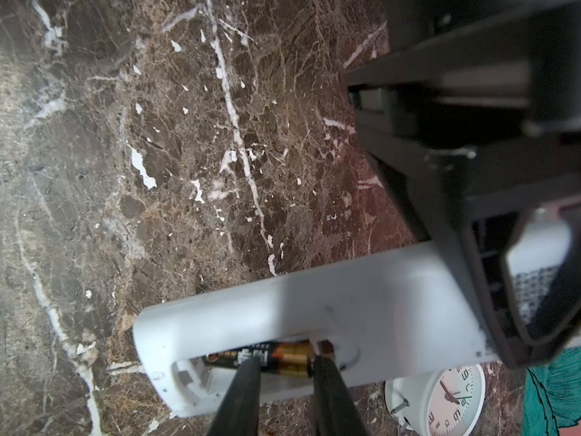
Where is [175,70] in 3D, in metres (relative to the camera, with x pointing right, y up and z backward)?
(-0.091, 0.109, -0.216)

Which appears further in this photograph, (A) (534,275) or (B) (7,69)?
(B) (7,69)

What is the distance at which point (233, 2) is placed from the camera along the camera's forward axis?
0.23 metres

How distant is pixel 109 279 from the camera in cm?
21.0

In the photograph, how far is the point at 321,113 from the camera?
273mm

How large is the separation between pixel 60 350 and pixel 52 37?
0.21m

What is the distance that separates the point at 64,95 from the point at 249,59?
0.14 metres

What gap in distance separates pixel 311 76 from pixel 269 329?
0.784ft

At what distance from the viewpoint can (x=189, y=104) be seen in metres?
0.22

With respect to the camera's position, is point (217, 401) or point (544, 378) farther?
point (544, 378)

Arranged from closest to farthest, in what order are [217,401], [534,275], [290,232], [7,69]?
[534,275] → [217,401] → [7,69] → [290,232]

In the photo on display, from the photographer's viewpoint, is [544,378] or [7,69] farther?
[544,378]

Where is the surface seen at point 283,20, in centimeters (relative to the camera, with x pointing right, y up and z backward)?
(-0.7, 16.7, -24.9)

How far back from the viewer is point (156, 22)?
0.681 ft

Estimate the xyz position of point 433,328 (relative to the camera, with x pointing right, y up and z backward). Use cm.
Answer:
(4.6, -3.4, -9.1)

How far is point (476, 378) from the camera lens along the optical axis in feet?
1.10

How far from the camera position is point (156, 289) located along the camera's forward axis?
0.22 meters

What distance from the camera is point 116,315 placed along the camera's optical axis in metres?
0.21

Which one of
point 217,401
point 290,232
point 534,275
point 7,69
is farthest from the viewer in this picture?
point 290,232

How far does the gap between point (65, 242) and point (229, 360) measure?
17.6 centimetres

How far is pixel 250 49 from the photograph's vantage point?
239mm

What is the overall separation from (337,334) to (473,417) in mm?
365

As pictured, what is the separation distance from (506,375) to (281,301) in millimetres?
542
